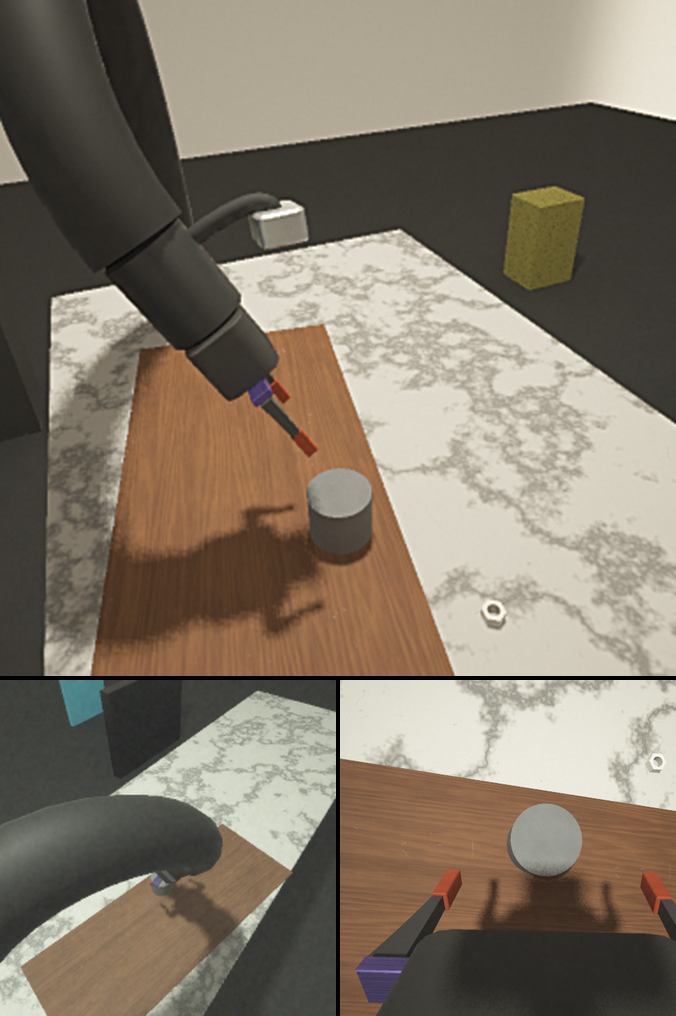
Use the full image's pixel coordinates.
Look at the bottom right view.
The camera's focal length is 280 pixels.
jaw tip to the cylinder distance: 8 cm
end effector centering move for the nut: right 11 cm and up 3 cm
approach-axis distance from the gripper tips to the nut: 18 cm
